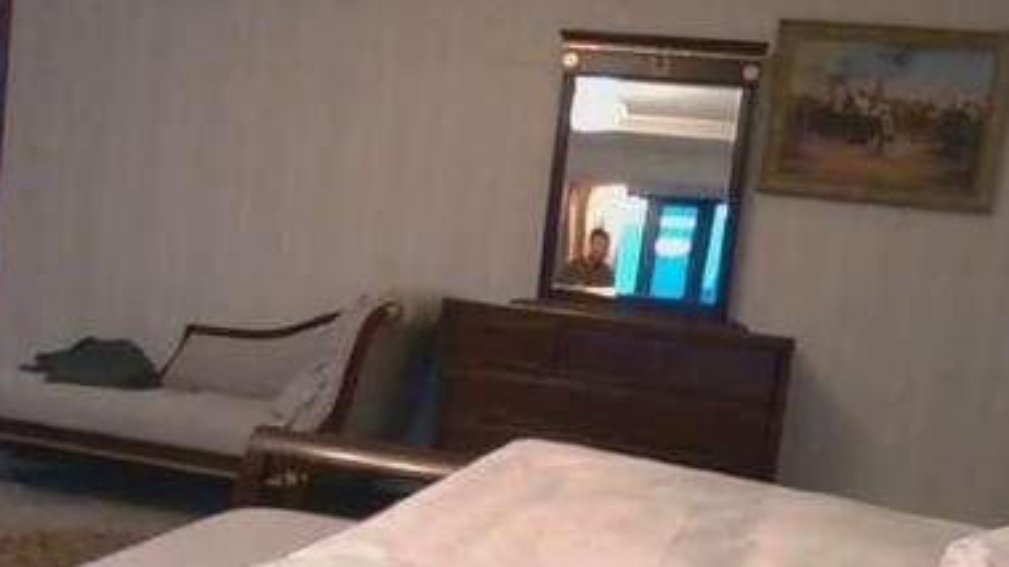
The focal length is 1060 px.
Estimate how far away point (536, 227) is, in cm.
389.4
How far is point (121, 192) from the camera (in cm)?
420.8
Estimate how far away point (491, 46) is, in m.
3.878
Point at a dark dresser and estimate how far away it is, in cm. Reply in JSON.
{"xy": [672, 389], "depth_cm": 335.1}
